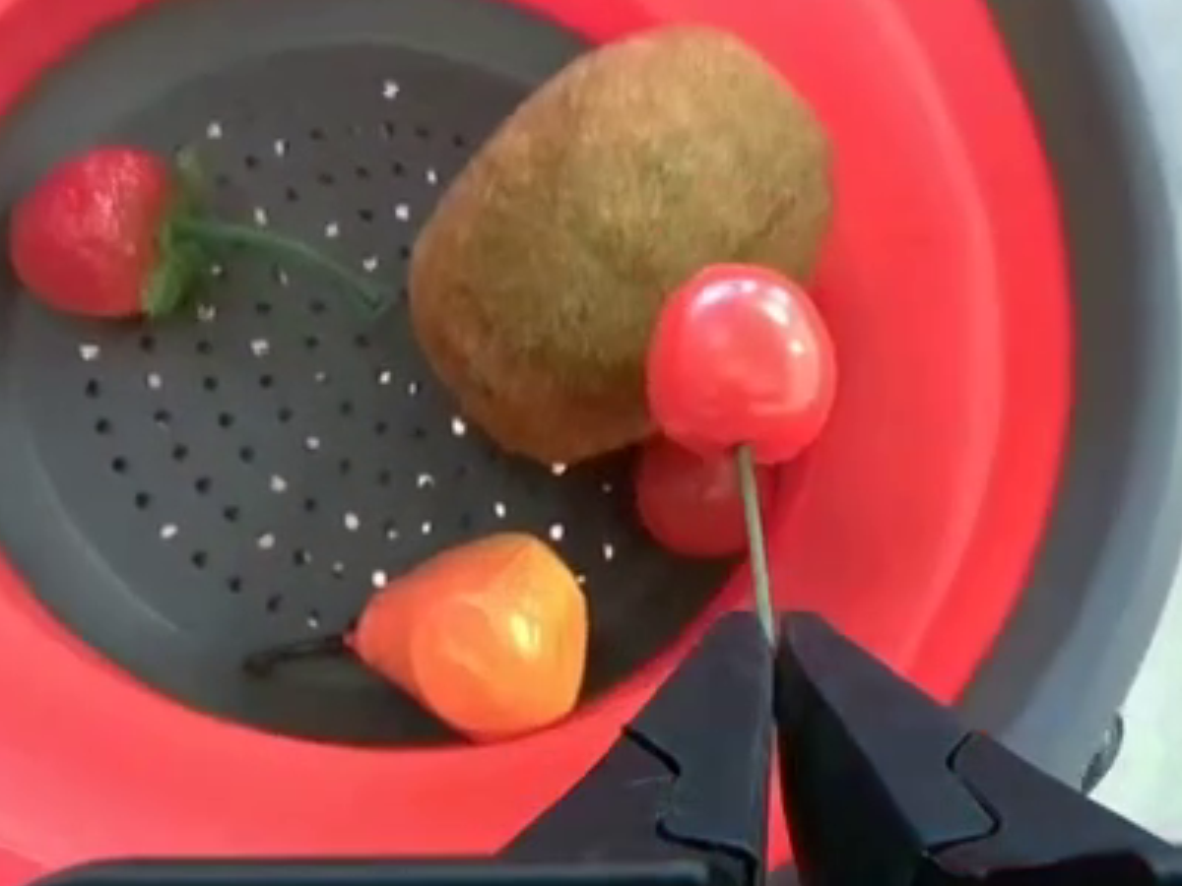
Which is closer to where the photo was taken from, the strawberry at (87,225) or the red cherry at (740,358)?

The red cherry.

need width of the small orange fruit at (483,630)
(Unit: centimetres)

Roughly 3.4 cm.

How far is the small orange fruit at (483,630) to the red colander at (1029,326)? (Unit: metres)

Roughly 0.095 m.

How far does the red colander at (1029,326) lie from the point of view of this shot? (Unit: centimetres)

Roughly 14.8 cm.

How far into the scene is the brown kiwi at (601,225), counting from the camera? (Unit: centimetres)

Roughly 13.0 cm.

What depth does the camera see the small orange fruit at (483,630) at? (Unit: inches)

Roughly 5.6 in.

